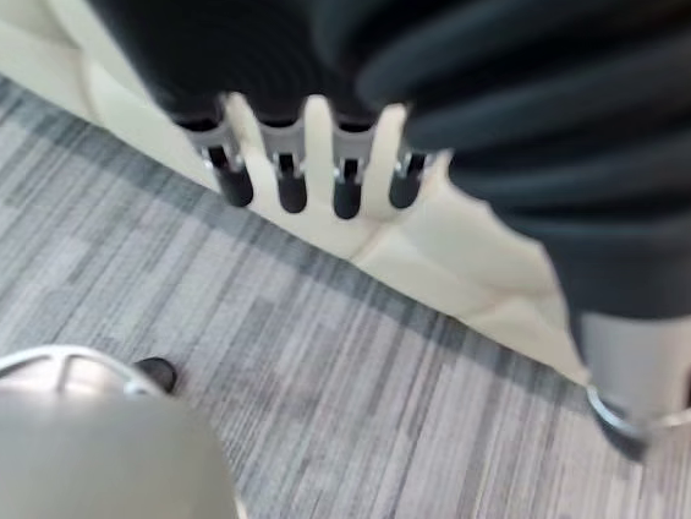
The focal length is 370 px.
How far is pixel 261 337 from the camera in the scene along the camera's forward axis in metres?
0.572

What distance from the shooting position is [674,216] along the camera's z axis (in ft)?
0.264

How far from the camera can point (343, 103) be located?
109 millimetres

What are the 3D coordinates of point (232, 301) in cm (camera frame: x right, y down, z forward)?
(-17.6, 6.7, 57.6)

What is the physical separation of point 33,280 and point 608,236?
2.124 ft

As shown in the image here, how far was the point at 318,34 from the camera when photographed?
79 millimetres

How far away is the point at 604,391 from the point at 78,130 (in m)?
0.720

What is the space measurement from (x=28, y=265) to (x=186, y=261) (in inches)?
7.89

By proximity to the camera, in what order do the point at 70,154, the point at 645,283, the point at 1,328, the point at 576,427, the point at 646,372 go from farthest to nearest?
the point at 576,427 → the point at 70,154 → the point at 1,328 → the point at 646,372 → the point at 645,283

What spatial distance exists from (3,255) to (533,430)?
886 mm

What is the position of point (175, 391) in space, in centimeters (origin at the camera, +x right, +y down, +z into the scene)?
(-24.1, 18.7, 51.8)

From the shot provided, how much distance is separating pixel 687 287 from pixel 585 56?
6.9cm

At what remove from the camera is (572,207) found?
89 millimetres

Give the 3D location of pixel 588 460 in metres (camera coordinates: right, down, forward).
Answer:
(0.460, 0.381, 0.678)

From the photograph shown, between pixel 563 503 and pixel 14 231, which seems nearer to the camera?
pixel 14 231

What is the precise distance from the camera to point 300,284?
24.12 inches

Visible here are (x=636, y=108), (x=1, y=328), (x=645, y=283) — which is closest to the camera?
(x=636, y=108)

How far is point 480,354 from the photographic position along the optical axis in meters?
0.670

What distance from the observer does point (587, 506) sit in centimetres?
65.3

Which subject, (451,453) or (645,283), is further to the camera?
(451,453)

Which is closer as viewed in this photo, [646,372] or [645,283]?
[645,283]

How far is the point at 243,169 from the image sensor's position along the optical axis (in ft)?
0.552

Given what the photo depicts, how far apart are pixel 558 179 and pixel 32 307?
24.97 inches
